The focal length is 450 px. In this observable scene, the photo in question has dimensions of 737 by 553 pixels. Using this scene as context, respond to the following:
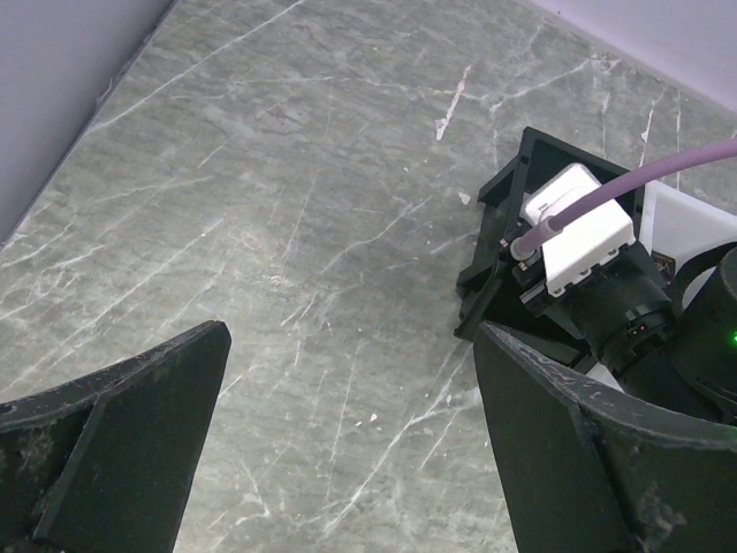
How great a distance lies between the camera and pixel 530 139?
1.219 feet

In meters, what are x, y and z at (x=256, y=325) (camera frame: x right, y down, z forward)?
(-0.089, 0.037, 0.363)

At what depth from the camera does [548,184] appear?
0.252 meters

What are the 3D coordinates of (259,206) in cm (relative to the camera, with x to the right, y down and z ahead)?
(-9.3, -6.3, 38.9)

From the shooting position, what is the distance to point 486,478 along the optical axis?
373mm

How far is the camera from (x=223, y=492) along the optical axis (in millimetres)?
328

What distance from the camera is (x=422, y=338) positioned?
0.391 m

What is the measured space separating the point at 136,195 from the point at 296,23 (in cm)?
23.3

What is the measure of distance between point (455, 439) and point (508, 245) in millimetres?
167

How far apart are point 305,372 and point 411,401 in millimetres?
91

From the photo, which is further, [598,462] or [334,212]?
[334,212]

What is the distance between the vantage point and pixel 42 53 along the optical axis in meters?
0.319

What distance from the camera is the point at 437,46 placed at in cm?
47.7

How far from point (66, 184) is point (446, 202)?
325mm

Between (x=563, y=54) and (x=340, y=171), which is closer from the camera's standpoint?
(x=340, y=171)

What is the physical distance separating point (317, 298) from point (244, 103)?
0.634ft

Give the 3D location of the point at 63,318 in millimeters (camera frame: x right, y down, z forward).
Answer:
(-227, 29, 333)

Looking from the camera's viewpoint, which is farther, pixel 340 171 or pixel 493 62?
pixel 493 62

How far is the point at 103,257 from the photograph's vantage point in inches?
13.78

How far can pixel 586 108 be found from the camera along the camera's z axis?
1.649 ft

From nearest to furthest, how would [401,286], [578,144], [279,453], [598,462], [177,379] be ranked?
[598,462], [177,379], [279,453], [401,286], [578,144]

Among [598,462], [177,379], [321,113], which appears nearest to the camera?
[598,462]

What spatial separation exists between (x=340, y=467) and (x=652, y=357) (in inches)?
9.08
